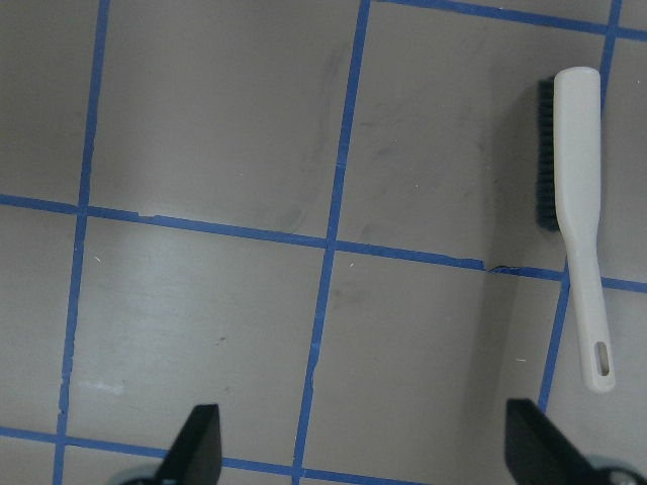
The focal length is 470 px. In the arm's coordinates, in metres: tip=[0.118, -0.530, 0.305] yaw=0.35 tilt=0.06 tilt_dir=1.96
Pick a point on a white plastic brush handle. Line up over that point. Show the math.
White plastic brush handle: pixel (576, 105)
Going straight down, the gripper lands at: (340, 290)
Offset right in the image ≈ 0.205 m
Offset up in the image ≈ 0.165 m
Image right, in the arm's axes = (cos(yaw), sin(yaw)) = (cos(0.35), sin(0.35)) = (0.939, 0.343)
Image up, in the arm's axes = (-sin(yaw), cos(yaw)) = (-0.343, 0.939)
Move = offset right × image right + offset up × image up = 0.205 × (0.939, 0.343) + 0.165 × (-0.343, 0.939) = (0.136, 0.225) m
Target = tip + move = (0.118, -0.530) + (0.136, 0.225) = (0.254, -0.305) m
Length of the move = √(0.136² + 0.225²) = 0.263 m
Lined up before the move (within 0.02 m)? 0.263 ≥ 0.02, so no
